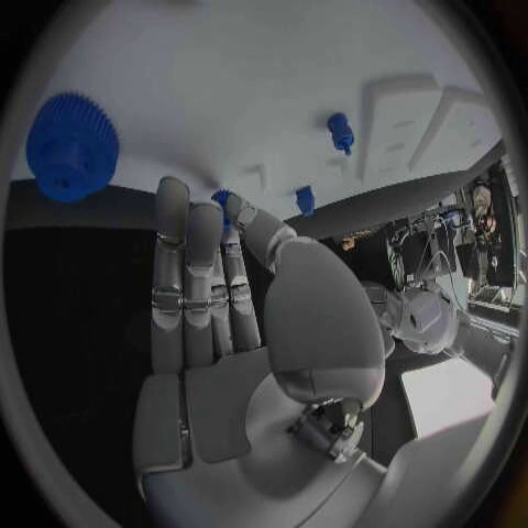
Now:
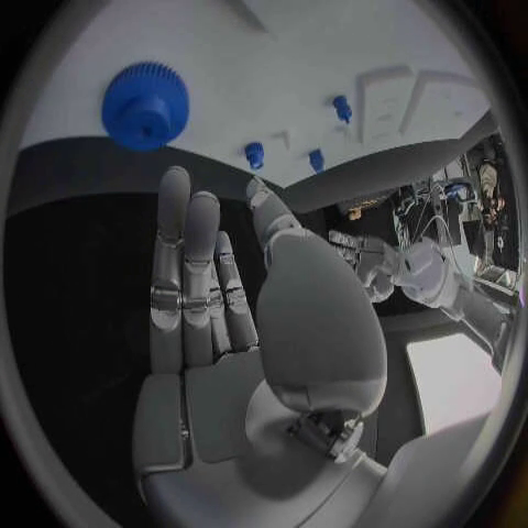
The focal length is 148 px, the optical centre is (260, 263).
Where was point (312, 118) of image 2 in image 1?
[299, 146]
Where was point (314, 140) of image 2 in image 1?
[303, 175]
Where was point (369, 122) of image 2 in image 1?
[374, 154]
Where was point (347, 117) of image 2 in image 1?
[347, 145]
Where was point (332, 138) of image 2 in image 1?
[326, 172]
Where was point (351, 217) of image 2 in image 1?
[345, 246]
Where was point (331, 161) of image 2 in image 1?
[323, 199]
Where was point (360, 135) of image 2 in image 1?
[361, 170]
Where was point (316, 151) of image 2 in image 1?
[305, 188]
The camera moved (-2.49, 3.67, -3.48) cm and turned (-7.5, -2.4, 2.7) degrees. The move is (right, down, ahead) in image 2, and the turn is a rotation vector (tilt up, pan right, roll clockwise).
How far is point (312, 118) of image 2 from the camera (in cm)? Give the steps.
In image 1: (299, 146)
Lens distortion: too large to triangulate
Estimated depth ≈ 11.7 cm
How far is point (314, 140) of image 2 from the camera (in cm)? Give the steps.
In image 1: (303, 175)
Lens distortion: too large to triangulate
Estimated depth ≈ 15.4 cm
